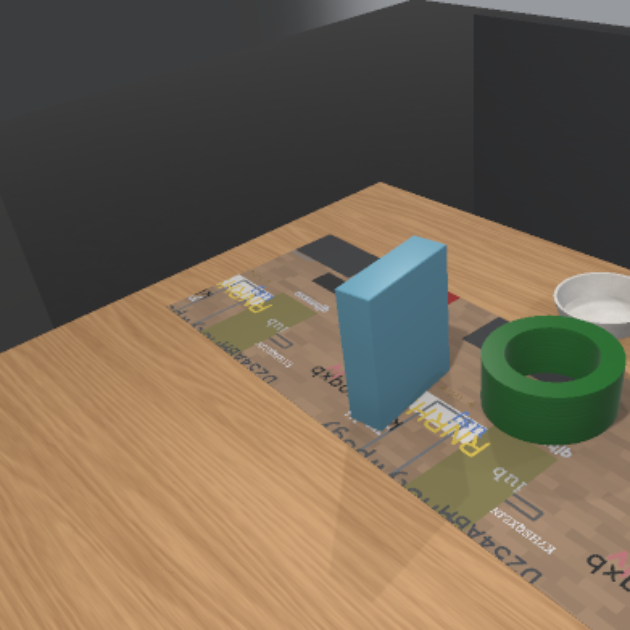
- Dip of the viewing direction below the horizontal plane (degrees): 32
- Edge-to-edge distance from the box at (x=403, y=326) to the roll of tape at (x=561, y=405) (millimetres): 37
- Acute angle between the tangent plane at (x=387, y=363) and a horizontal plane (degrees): 90
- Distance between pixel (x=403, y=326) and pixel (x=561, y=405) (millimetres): 135
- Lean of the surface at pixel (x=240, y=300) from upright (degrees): 90
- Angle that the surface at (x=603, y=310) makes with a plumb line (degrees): 90
